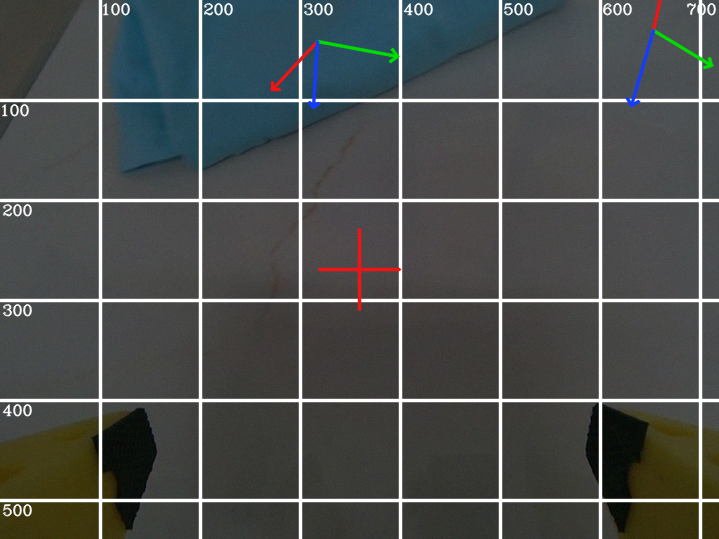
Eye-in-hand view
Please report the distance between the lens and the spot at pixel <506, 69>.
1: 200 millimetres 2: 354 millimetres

1

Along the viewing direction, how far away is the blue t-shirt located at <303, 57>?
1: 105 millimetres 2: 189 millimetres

2

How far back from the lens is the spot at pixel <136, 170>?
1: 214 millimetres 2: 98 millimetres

1

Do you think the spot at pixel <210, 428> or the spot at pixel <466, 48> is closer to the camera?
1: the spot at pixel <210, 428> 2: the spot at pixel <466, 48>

1

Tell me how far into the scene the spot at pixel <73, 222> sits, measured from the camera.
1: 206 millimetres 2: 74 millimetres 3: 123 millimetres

1

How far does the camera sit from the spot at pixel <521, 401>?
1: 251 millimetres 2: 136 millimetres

2

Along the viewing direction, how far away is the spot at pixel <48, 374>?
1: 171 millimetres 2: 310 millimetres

1

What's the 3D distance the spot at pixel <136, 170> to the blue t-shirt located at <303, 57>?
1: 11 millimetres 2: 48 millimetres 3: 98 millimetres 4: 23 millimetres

3

